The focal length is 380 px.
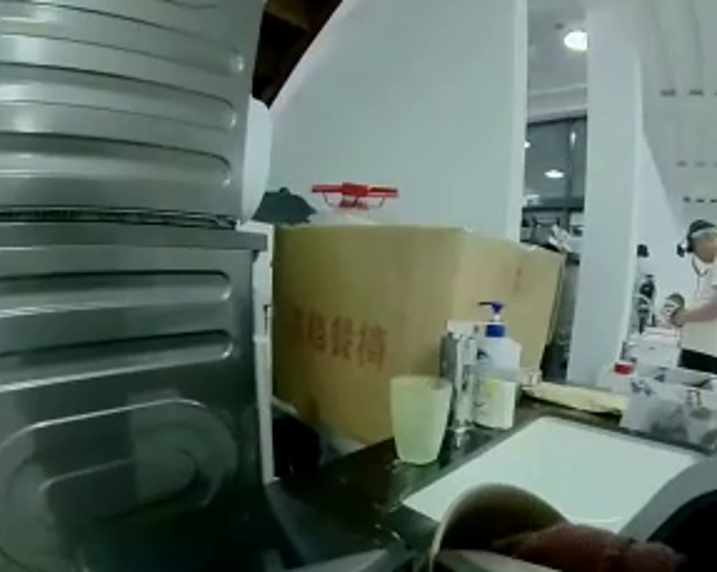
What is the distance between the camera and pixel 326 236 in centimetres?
83.0

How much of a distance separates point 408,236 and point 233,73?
1.301ft

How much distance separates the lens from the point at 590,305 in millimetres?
1653

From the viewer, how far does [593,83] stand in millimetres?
1711

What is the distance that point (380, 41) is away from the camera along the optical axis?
1.581 m

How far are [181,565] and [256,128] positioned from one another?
2.123 feet

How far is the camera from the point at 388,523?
0.308 m

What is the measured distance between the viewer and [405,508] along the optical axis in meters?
0.333

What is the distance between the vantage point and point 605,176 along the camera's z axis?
1650 mm

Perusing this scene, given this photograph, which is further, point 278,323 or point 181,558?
point 278,323

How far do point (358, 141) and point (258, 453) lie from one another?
4.437 ft

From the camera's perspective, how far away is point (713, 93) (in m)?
2.325

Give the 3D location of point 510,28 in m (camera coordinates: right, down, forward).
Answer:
(0.478, -0.901, 1.156)

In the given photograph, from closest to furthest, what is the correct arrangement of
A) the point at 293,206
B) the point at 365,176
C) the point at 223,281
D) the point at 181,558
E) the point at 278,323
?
1. the point at 181,558
2. the point at 223,281
3. the point at 278,323
4. the point at 293,206
5. the point at 365,176

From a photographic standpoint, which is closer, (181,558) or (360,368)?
(181,558)

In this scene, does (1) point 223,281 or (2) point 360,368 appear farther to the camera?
(2) point 360,368

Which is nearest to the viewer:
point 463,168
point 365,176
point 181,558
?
point 181,558

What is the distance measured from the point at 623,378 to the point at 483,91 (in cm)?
113.9

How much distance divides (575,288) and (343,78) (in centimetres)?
153.2

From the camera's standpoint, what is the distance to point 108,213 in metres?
0.492

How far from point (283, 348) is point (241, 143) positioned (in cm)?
52.7

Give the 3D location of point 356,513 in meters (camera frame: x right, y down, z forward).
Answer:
(-0.007, 0.219, 0.324)

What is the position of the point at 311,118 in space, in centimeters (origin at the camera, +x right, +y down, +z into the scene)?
(-24.2, -83.3, 188.9)
